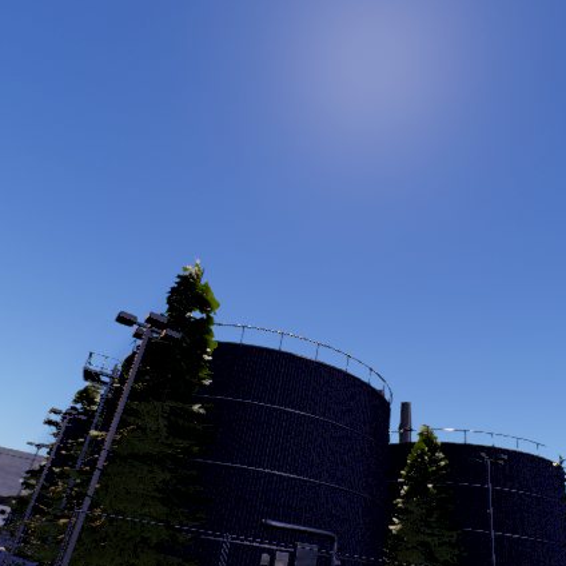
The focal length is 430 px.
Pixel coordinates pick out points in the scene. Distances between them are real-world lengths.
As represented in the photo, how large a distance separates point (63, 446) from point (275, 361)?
28.2 meters

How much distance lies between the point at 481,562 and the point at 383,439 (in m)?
12.2

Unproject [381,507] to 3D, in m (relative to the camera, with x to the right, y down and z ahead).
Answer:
(5.65, 12.99, 22.50)

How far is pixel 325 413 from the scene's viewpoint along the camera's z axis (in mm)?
21462

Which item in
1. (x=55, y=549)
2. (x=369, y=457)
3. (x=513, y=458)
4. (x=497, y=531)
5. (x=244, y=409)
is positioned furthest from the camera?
(x=513, y=458)

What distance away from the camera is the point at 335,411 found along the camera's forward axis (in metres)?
21.8

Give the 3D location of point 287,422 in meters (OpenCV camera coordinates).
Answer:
(0.30, 7.07, 20.47)

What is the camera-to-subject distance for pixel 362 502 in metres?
20.7

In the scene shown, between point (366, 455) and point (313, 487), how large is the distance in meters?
4.27

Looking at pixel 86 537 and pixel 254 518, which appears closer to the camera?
pixel 86 537

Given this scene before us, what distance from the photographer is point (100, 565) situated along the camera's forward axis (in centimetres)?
1348

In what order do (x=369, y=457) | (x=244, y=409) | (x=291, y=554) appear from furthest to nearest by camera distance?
(x=369, y=457) > (x=244, y=409) > (x=291, y=554)

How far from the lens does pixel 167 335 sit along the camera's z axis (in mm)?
17464

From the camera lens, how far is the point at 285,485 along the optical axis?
61.9ft

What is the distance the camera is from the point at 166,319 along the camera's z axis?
54.4 ft

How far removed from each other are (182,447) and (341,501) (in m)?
9.10

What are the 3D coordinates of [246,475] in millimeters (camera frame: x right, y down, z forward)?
(-1630, 8978, 18771)

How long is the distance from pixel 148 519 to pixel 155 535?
612 millimetres

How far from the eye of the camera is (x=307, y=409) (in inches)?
833

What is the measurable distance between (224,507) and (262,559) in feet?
8.85

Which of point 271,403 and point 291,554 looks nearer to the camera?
point 291,554

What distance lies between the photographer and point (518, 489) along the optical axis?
28.6m

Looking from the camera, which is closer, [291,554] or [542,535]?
[291,554]
